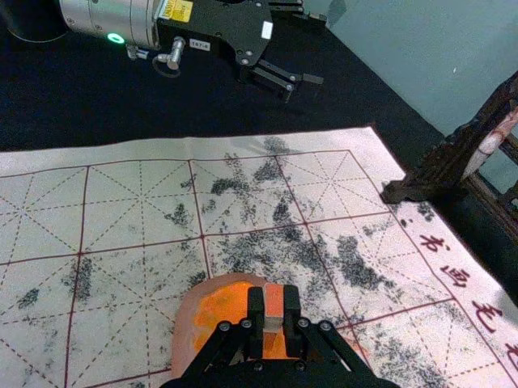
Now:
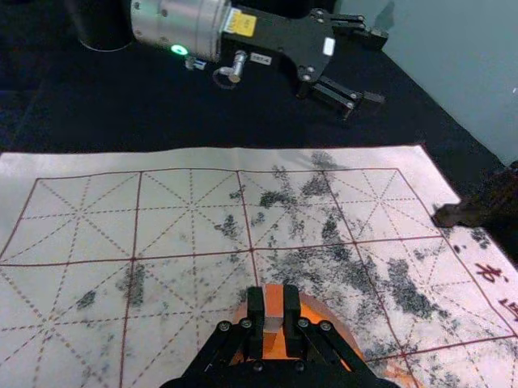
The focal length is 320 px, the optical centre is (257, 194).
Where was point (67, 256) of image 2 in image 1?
[9, 256]
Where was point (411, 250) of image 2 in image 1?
[360, 226]
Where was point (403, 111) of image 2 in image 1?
[355, 95]
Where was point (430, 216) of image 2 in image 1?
[379, 193]
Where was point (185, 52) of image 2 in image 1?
[122, 40]
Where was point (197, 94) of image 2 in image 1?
[148, 85]
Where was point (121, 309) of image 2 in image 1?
[66, 305]
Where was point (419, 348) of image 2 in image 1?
[365, 318]
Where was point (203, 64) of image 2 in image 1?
[146, 53]
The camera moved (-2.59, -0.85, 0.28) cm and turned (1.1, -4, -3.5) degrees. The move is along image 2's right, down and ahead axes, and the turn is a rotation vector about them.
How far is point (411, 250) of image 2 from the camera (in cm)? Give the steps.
Same point in image 1: (360, 226)
Lens distortion: small
With the camera's turn undone = (360, 226) rotated by (-1.1, 4, 3.5) degrees = (383, 240)
Disparity in x = 383 - 411 = -28 px
Pixels from centre = 383 - 257 = 126 px
Depth = (focal length * move right - pixels from centre * move ahead) / disparity = (320 * (-2.59) - 126 * 0.28) / (-28) = (-828.8 - 35.28) / (-28) = -864.08 / (-28) = 30.9 cm
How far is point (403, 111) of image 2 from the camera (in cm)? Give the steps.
Same point in image 1: (355, 95)
Lens distortion: small
With the camera's turn undone = (355, 95) rotated by (-1.1, 4, 3.5) degrees = (385, 106)
Disparity in x = 385 - 403 = -18 px
Pixels from centre = 385 - 257 = 128 px
Depth = (focal length * move right - pixels from centre * move ahead) / disparity = (320 * (-2.59) - 128 * 0.28) / (-18) = (-828.8 - 35.84) / (-18) = -864.64 / (-18) = 48.0 cm
